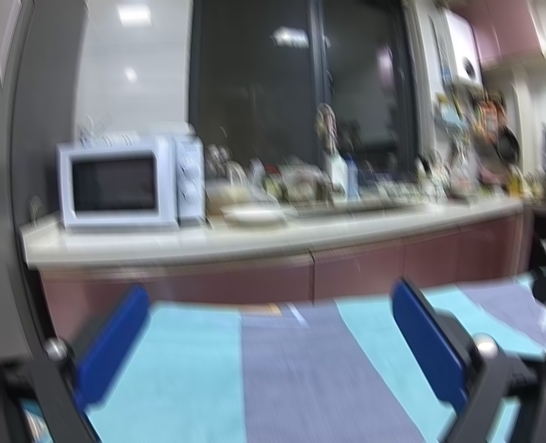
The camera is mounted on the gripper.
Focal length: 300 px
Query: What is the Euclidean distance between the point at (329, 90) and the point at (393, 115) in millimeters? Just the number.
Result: 523
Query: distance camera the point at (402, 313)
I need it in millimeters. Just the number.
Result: 102
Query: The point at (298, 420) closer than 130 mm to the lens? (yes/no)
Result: no
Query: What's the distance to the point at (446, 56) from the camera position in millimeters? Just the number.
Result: 1530
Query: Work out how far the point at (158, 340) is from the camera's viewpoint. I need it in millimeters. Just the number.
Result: 405
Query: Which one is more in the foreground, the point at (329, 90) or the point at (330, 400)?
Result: point at (330, 400)
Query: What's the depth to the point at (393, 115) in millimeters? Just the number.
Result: 1736
